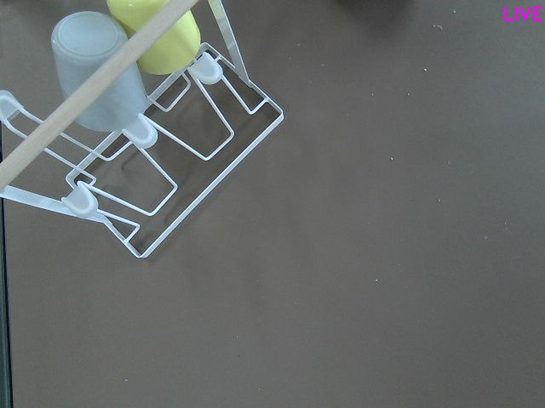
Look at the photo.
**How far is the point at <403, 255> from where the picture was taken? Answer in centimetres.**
41.6

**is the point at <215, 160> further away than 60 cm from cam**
no

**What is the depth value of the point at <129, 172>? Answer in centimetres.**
45.6

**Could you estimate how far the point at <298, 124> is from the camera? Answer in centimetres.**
44.8

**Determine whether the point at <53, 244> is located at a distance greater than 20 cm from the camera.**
yes

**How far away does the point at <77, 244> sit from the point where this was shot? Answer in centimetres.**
44.9

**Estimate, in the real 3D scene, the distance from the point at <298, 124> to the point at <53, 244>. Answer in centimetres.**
31.1

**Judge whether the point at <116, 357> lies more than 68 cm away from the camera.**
no

